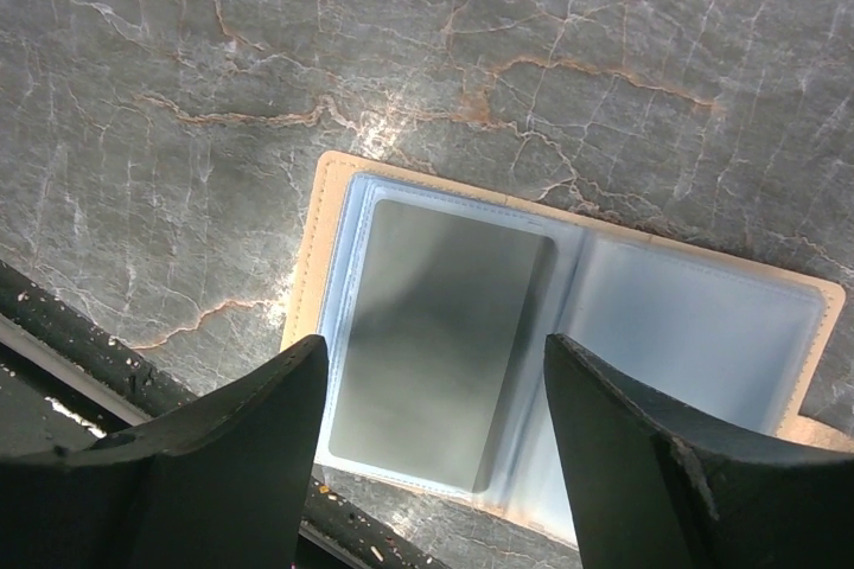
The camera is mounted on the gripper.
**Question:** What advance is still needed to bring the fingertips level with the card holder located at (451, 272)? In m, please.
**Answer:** about 0.023 m

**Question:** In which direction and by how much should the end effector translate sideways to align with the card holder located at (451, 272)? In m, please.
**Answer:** right 0.005 m

